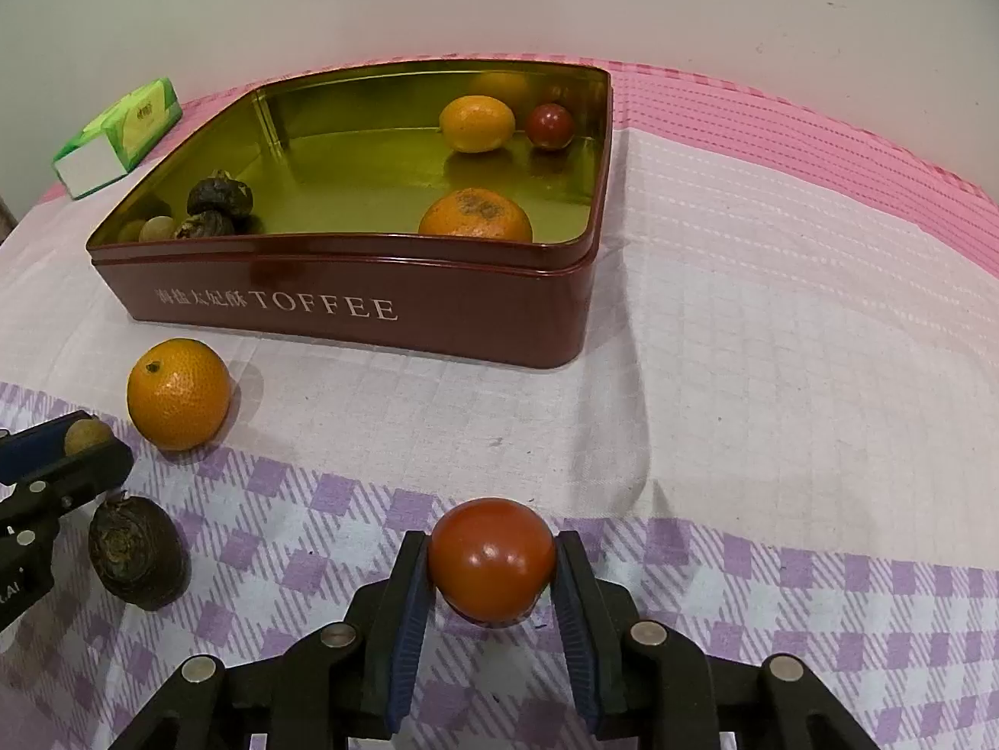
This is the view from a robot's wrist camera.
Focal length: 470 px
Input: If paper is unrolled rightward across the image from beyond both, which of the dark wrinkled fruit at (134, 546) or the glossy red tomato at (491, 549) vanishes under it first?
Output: The dark wrinkled fruit
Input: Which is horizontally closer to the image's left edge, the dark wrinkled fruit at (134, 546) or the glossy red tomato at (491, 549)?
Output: The dark wrinkled fruit
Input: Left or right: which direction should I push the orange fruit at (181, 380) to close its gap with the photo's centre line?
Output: Right
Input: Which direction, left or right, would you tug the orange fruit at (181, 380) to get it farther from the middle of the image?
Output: Left
